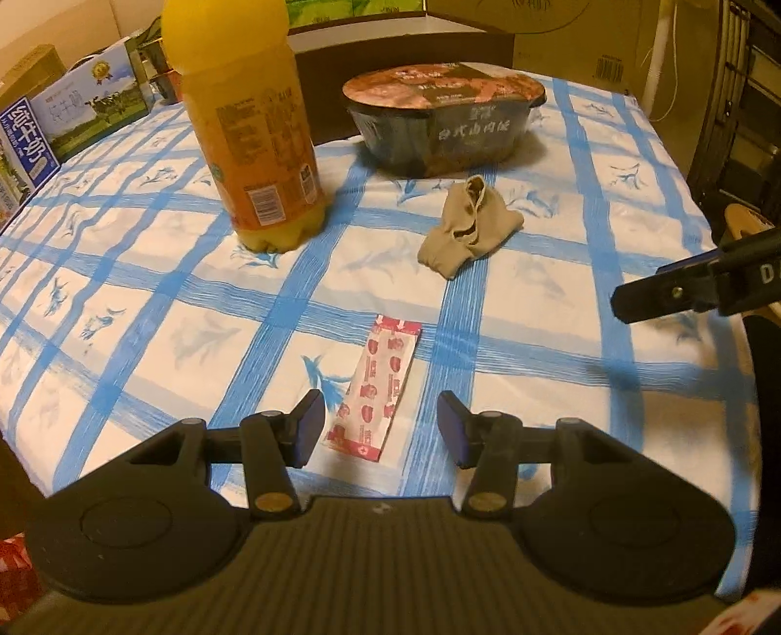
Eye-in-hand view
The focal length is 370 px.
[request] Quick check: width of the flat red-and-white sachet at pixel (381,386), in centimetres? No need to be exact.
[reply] 3 cm, roughly.
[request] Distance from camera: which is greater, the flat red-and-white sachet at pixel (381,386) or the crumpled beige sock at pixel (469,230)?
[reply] It would be the crumpled beige sock.
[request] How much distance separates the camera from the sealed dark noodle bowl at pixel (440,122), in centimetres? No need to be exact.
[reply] Approximately 27 cm.
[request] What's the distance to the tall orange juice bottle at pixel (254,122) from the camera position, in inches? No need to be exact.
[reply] I'd estimate 8 in.
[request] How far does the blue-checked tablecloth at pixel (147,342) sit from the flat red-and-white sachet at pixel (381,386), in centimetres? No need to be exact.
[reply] Somewhere around 18 cm.
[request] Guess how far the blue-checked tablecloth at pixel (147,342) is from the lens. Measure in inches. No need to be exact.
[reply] The blue-checked tablecloth at pixel (147,342) sits about 9 in away.
